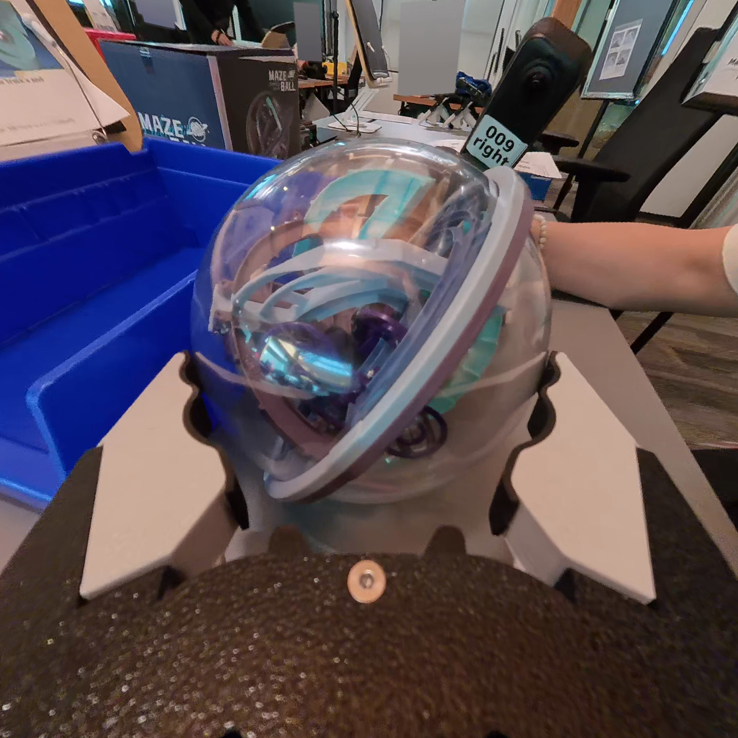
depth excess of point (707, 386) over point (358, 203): 1.322 meters
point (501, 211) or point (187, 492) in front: point (187, 492)
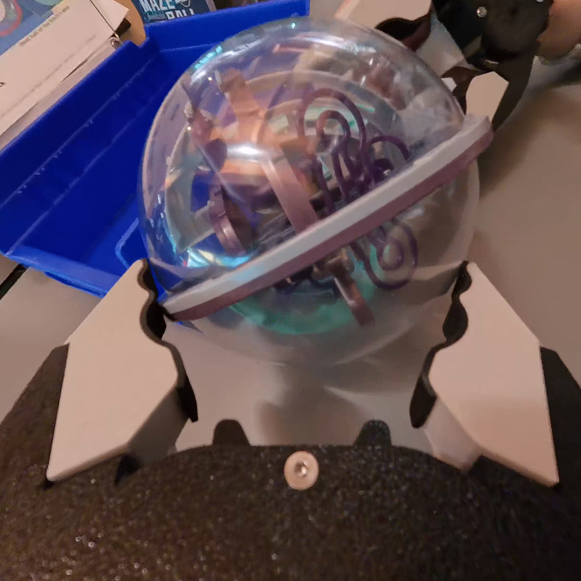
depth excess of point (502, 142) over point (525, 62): 0.063 meters
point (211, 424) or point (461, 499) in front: point (461, 499)
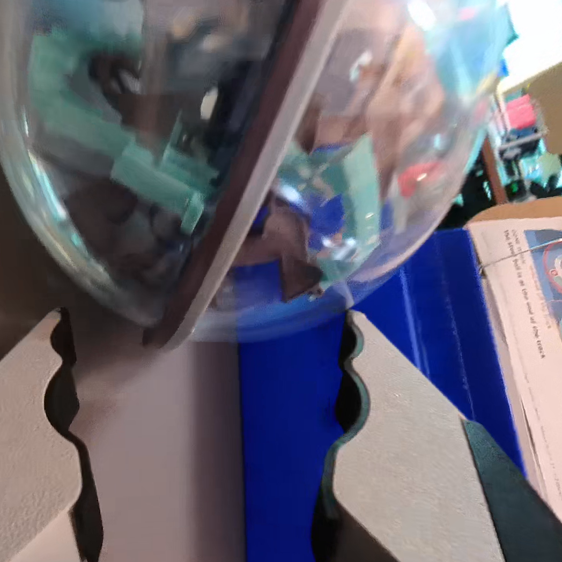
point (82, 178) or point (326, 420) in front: point (82, 178)
